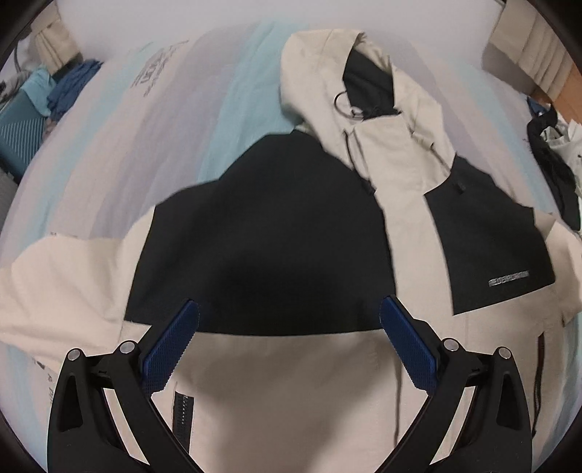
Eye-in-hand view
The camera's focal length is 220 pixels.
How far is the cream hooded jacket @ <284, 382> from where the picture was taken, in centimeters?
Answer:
13.2cm.
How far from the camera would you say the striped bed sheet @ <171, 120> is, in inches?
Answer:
10.6in.
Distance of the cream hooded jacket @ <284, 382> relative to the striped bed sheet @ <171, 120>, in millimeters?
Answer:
355mm.
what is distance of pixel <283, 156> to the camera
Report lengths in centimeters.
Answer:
19.3cm.
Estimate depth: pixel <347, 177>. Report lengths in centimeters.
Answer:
19.0cm.
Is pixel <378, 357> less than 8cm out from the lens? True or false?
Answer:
False.
